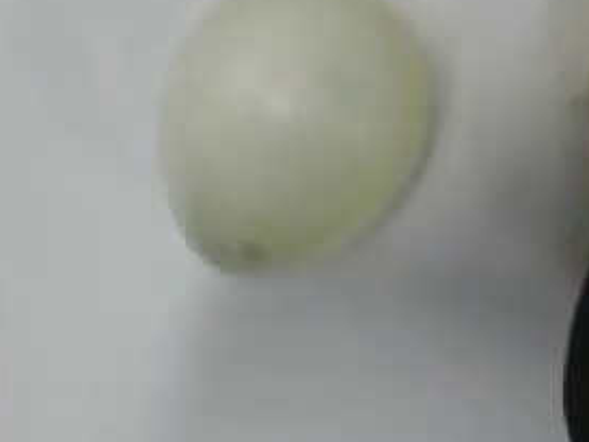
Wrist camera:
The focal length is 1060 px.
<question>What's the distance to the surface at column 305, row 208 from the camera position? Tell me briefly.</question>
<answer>The camera is 215 millimetres from the surface at column 305, row 208.</answer>
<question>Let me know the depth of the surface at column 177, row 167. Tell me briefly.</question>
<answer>216 millimetres from the camera.</answer>
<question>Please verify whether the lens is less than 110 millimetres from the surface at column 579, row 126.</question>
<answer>No</answer>
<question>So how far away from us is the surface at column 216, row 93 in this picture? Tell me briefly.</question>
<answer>Close to 209 millimetres.</answer>
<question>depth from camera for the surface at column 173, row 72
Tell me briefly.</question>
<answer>The depth is 209 millimetres.</answer>
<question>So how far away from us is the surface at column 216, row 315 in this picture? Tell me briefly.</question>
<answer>Looks like 227 millimetres.</answer>
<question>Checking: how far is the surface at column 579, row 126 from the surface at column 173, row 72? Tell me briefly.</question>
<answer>The distance is about 80 millimetres.</answer>
